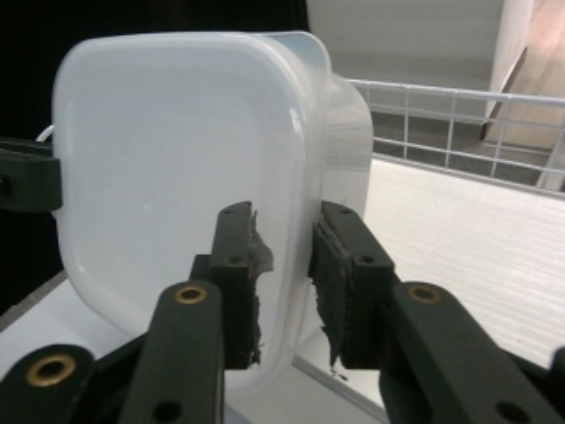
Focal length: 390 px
Question: What is the Euclidean distance between the surface at (274, 151) and the surface at (110, 262)? Measure in millimeters. Just the number.
Answer: 107

Question: Quick one: depth of the surface at (271, 90)? Measure in millimeters. Just the number.
Answer: 98

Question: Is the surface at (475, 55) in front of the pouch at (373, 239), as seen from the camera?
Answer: Pouch not found

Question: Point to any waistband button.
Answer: Waistband button not visible

